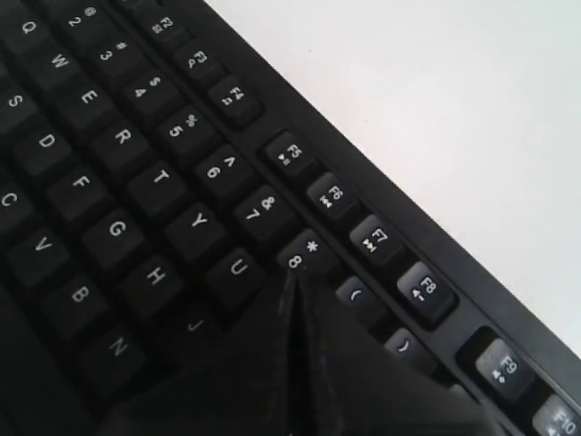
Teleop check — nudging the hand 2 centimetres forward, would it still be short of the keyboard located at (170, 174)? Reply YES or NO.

YES

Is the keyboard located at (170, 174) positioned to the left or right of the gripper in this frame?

left

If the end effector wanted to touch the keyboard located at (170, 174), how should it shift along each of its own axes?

left 3.8 centimetres, up 3.2 centimetres, forward 3.4 centimetres

